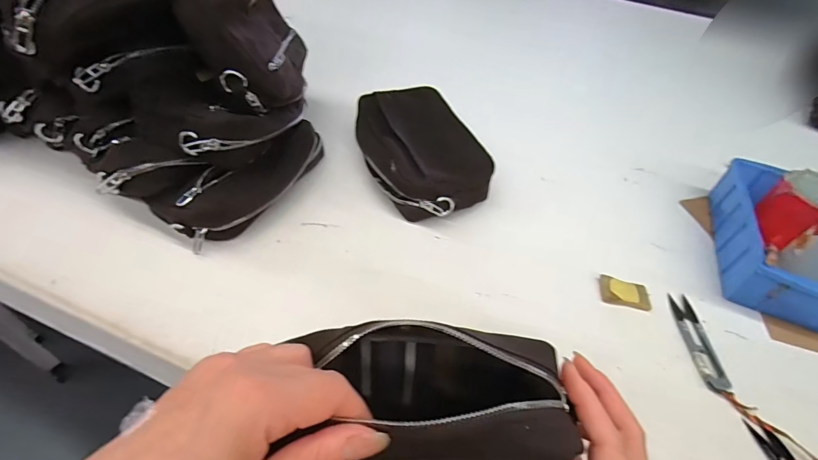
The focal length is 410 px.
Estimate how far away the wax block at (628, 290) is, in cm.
42.1
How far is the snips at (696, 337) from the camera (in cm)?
39.1
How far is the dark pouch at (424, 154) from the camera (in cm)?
50.6
